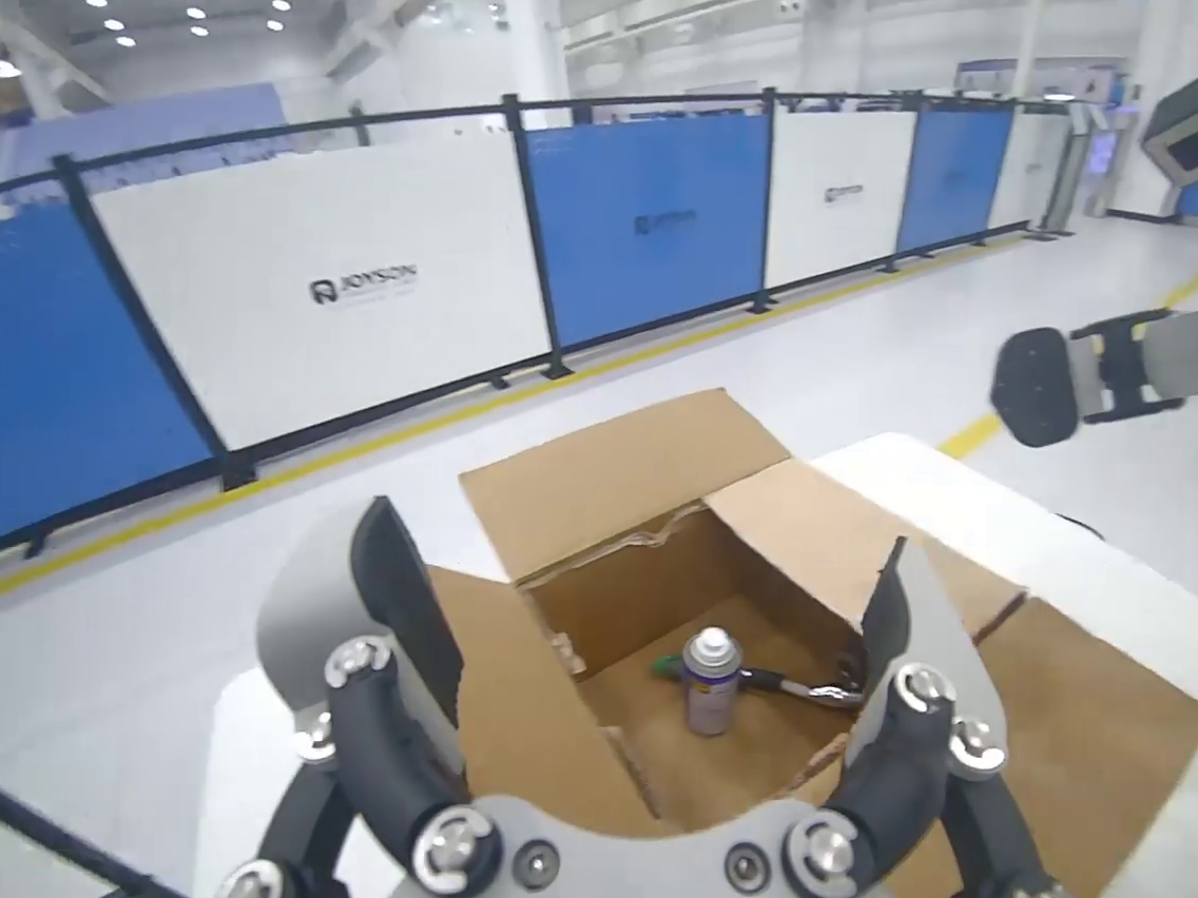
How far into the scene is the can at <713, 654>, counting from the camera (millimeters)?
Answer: 387 millimeters
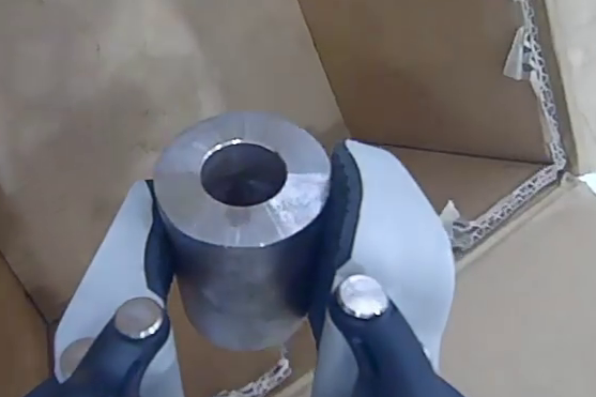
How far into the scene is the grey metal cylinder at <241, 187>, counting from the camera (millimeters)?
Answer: 123 millimeters
